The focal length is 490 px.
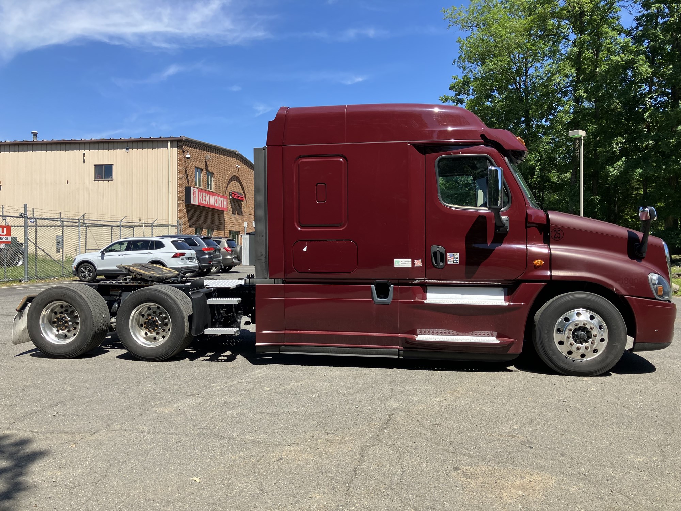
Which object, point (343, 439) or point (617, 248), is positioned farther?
point (617, 248)

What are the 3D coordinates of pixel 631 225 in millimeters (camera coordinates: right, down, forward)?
(22425, -2296, 37938)

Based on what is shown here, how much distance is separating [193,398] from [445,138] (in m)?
3.71

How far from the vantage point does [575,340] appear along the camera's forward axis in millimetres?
5309

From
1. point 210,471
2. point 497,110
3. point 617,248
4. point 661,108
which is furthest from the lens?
point 497,110

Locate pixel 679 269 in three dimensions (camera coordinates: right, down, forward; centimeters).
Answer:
(1222, 50, 1773)

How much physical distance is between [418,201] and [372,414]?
93.4 inches

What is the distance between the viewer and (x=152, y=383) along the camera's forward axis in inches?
202

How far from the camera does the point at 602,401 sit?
4.52 metres

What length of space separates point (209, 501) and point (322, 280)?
10.3 feet

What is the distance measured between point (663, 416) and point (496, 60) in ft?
92.7

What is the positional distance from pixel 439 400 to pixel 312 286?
1.93 metres

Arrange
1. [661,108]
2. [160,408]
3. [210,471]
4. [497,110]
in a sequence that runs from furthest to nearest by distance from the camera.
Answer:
1. [497,110]
2. [661,108]
3. [160,408]
4. [210,471]

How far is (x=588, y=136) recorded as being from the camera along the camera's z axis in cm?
2547

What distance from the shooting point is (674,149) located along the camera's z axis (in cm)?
2136

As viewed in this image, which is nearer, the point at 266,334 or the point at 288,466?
the point at 288,466

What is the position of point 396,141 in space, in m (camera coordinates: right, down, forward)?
(0.62, -1.26, 5.43)

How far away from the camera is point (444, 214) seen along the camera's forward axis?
5.38 meters

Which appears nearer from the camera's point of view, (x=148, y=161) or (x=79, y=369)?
(x=79, y=369)

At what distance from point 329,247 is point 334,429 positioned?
7.42 ft

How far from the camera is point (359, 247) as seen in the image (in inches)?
217

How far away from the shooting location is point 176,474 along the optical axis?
3.10 metres

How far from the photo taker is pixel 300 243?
222 inches
